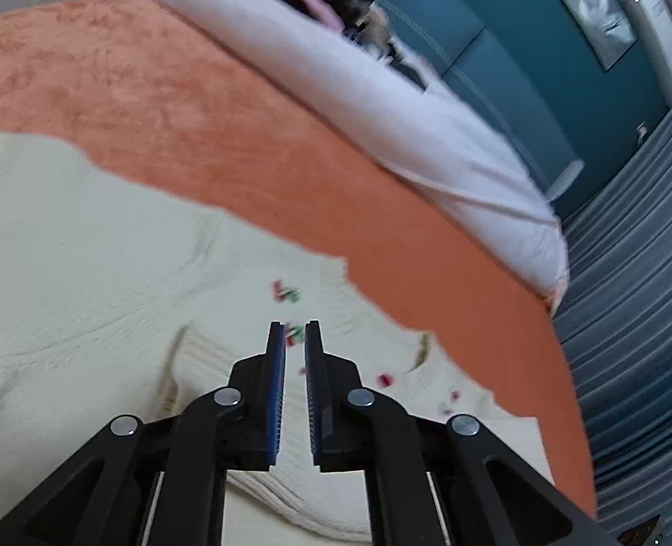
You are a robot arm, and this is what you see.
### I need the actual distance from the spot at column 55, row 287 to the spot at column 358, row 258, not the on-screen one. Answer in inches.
Approx. 12.0 inches

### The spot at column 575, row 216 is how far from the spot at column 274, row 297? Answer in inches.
Approx. 95.0 inches

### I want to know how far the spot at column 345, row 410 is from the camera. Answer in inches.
Approx. 3.2 inches

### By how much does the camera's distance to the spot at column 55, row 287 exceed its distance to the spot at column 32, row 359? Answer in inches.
Approx. 1.0 inches

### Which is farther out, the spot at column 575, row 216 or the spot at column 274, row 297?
The spot at column 575, row 216

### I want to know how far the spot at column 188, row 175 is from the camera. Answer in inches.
Approx. 10.4 inches

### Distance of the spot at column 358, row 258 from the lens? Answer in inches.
Approx. 15.1 inches

